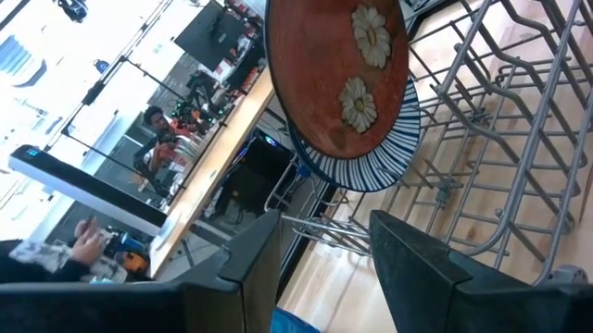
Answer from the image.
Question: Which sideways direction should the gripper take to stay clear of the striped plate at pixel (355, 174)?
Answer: Left.

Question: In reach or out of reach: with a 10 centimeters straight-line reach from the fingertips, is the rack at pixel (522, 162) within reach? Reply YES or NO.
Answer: NO.

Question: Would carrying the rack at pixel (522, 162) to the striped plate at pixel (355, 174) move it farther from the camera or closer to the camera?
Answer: Farther.

